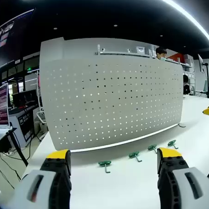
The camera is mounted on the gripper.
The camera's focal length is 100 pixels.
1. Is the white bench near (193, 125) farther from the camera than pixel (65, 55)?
No.
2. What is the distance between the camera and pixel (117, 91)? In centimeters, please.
About 35.5 cm.
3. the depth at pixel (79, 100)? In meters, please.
About 0.336 m.
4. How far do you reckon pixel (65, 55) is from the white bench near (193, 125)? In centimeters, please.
About 313.9 cm.
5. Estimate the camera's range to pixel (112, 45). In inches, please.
About 106.1 in.
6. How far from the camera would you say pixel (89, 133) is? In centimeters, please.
About 36.6 cm.
